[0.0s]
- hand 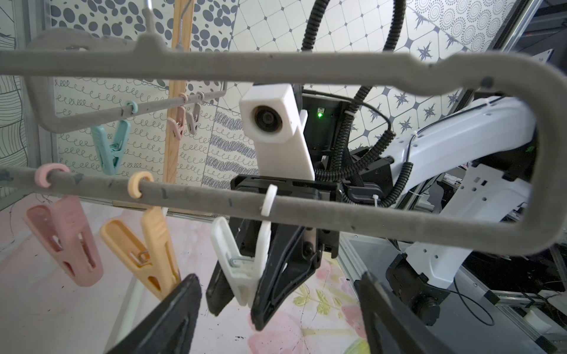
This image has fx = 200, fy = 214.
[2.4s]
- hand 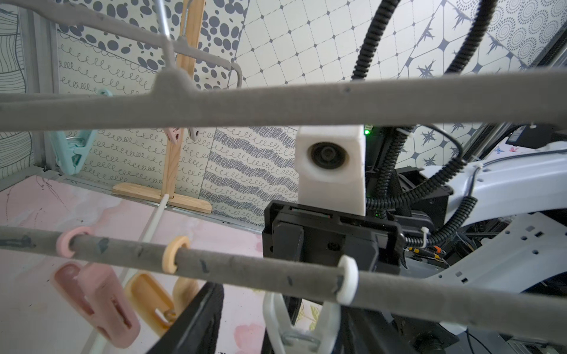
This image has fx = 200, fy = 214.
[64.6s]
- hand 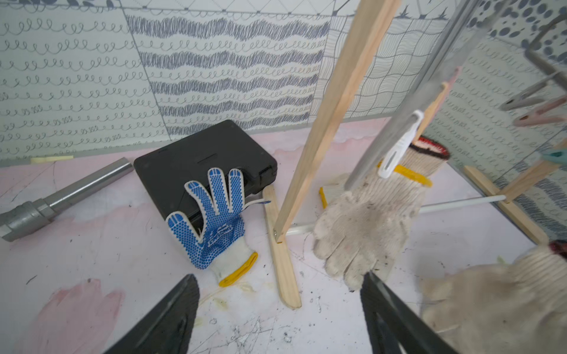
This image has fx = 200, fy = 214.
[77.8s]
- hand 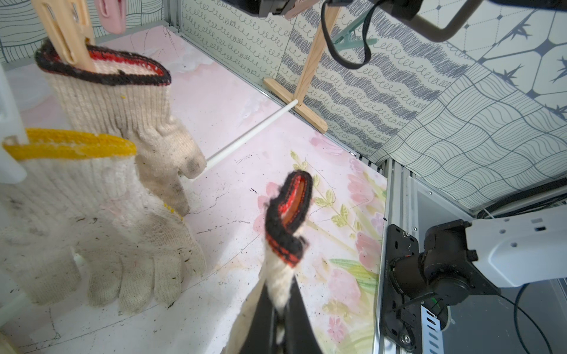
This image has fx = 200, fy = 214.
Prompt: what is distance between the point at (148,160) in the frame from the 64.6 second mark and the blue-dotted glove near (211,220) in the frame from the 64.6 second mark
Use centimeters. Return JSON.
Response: {"answer_cm": 18.2}

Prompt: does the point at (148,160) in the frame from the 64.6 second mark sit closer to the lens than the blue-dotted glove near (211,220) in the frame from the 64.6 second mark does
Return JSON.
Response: {"answer": false}

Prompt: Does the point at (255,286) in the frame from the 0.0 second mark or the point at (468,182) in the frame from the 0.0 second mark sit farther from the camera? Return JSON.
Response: {"answer": "point at (468,182) in the frame from the 0.0 second mark"}

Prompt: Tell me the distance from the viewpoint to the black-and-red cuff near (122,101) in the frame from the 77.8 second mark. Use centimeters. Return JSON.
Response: {"answer_cm": 13.2}

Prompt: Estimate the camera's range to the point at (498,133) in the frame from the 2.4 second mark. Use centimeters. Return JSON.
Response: {"answer_cm": 52.1}

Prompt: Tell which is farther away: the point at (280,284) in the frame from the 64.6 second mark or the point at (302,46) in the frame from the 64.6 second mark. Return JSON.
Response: {"answer": "point at (302,46) in the frame from the 64.6 second mark"}

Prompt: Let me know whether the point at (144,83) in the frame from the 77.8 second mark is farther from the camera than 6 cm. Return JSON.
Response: {"answer": true}

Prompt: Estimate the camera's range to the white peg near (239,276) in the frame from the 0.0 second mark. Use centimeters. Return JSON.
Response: {"answer_cm": 11.0}

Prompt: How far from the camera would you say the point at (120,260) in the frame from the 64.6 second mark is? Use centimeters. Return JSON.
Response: {"answer_cm": 33.4}

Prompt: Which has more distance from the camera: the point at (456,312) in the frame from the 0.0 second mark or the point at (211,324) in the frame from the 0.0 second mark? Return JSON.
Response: {"answer": "point at (456,312) in the frame from the 0.0 second mark"}

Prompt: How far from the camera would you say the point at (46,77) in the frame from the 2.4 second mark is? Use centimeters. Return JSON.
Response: {"answer_cm": 38.8}

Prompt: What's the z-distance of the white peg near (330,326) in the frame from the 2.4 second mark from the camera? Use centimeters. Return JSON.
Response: {"answer_cm": 8.3}

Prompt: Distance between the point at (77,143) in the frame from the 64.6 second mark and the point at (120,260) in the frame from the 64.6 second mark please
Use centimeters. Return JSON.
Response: {"answer_cm": 32.7}

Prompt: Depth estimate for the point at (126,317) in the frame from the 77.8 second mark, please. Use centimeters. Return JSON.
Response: {"answer_cm": 22.5}

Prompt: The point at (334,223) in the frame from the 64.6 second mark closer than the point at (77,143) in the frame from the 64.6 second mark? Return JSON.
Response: {"answer": true}

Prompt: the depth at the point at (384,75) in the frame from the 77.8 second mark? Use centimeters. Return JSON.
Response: {"answer_cm": 45.0}

